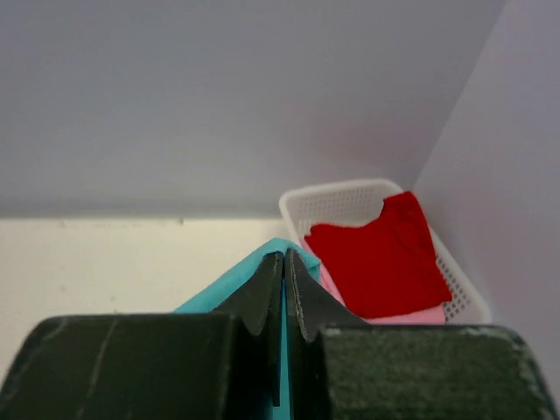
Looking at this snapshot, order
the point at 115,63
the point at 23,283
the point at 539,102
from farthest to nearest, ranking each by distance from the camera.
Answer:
the point at 23,283 → the point at 115,63 → the point at 539,102

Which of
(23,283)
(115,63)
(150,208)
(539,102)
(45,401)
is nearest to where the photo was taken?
(45,401)

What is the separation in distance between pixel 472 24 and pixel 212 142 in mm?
457

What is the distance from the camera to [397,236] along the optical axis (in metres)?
0.660

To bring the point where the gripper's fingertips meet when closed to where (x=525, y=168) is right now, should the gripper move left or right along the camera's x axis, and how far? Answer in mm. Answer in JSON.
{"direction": "right", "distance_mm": 338}

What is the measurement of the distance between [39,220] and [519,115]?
0.865m

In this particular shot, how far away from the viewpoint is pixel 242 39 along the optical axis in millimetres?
495

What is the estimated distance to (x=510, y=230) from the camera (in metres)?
0.506

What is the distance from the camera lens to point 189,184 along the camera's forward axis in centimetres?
68.4

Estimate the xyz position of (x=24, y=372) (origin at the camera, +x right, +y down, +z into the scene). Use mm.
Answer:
(-24, 14, 30)

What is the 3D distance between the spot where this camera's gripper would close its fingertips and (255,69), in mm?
454

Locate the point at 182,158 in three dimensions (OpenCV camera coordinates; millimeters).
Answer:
(-194, -105, 638)

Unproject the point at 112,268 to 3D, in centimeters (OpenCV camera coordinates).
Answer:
(-32.1, 9.7, 62.8)

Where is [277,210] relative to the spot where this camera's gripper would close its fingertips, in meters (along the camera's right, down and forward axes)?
(-0.019, -0.029, 0.620)

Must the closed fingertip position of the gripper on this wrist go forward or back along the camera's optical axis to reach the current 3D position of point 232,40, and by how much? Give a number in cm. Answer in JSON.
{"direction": "forward", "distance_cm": 34.5}

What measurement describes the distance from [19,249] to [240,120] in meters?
0.475

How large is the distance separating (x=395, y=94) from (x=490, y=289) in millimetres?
358

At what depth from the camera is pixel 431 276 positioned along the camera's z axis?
23.75 inches

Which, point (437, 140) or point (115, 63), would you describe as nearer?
point (115, 63)

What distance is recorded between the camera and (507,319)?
0.508m

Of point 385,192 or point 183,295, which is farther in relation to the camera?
point 385,192

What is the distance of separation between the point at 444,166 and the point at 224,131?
16.55 inches

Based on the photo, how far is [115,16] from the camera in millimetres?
453

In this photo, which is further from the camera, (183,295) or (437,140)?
(437,140)

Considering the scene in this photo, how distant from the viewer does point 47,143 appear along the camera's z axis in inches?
22.85

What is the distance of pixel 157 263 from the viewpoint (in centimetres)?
64.7

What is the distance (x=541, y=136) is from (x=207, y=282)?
566 millimetres
